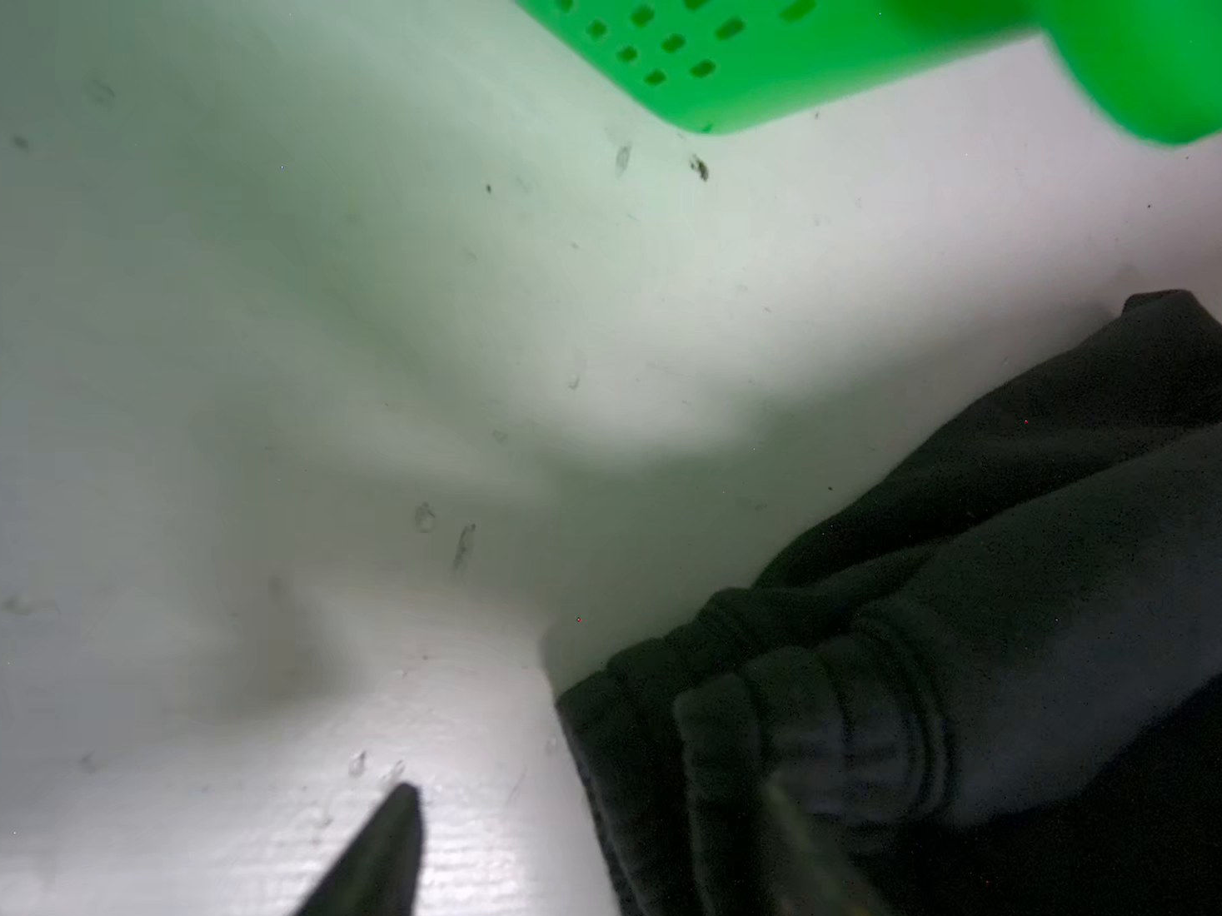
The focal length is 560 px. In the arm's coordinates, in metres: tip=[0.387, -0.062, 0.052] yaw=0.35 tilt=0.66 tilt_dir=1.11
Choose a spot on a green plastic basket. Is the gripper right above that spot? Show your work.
Green plastic basket: pixel (1184, 67)
Spot straight below the gripper: (494, 721)
Gap right in the image: about 0.039 m
Gap up in the image: about 0.093 m
Image right, in the arm's axes = (cos(yaw), sin(yaw)) = (cos(0.35), sin(0.35)) = (0.939, 0.343)
Image up, in the arm's axes = (-sin(yaw), cos(yaw)) = (-0.343, 0.939)
Move = gap right * image right + gap up * image up = 0.039 * (0.939, 0.343) + 0.093 * (-0.343, 0.939) = (0.005, 0.101) m
Target = tip + move = (0.387, -0.062) + (0.005, 0.101) = (0.392, 0.039) m
Length of the move = sqrt(0.005^2 + 0.101^2) = 0.101 m
Lined up (within 0.02 m)? 0.101 >= 0.02, so no
